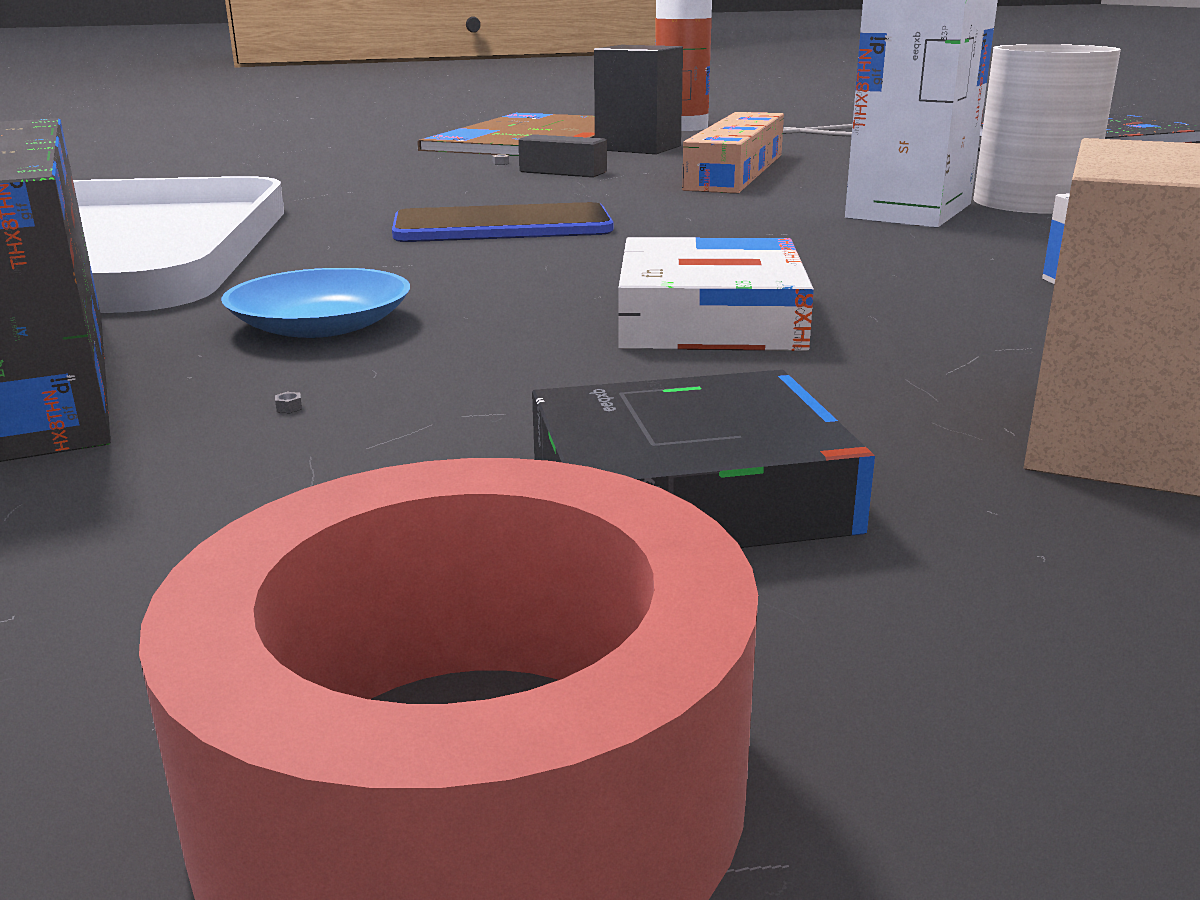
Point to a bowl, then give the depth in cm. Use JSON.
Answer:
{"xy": [316, 300], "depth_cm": 54.1}

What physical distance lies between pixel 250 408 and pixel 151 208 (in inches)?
16.42

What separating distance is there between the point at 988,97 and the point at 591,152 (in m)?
0.302

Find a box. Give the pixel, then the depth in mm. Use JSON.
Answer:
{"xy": [719, 450], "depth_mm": 314}

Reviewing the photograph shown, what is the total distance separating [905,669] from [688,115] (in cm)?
94.3

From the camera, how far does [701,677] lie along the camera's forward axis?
7.05 inches

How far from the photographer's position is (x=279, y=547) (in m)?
0.221

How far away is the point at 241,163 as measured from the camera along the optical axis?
0.957 m

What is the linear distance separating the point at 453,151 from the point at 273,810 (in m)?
0.907

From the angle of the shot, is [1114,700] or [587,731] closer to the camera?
[587,731]

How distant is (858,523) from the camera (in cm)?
32.0

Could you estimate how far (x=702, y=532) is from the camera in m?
0.225

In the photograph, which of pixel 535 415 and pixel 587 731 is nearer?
pixel 587 731

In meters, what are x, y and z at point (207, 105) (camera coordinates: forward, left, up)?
(1.373, 0.501, 0.440)

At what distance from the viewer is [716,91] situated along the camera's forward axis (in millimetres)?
1474

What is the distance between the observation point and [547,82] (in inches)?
63.43

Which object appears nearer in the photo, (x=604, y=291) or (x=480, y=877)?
(x=480, y=877)

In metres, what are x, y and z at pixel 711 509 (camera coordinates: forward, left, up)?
(0.308, -0.032, -0.017)

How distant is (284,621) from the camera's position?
0.722ft
